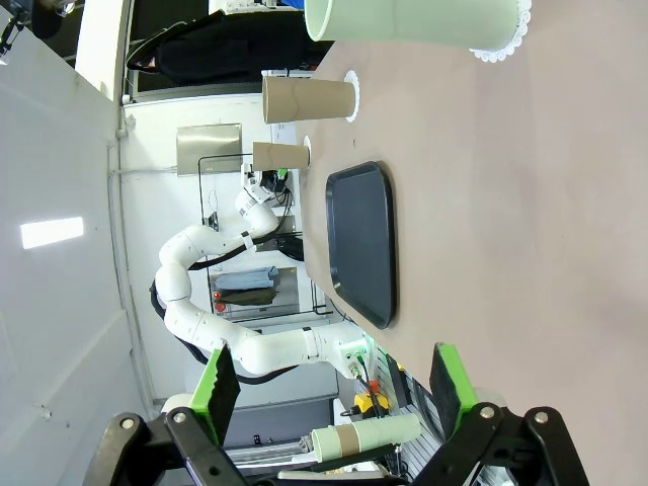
Input: How far does the camera sit from point (x=191, y=48)? (in centimeters) Tell me briefly.
Output: Seen from the camera, point (x=191, y=48) lies at a depth of 196 cm.
Input: How far does the camera sit from point (x=257, y=29)? (in centimeters) Tell me briefly.
Output: Seen from the camera, point (x=257, y=29) lies at a depth of 201 cm.
Input: How far does the camera sit from point (x=50, y=329)? (in centimeters) Tell me briefly.
Output: Seen from the camera, point (x=50, y=329) lies at a depth of 215 cm.
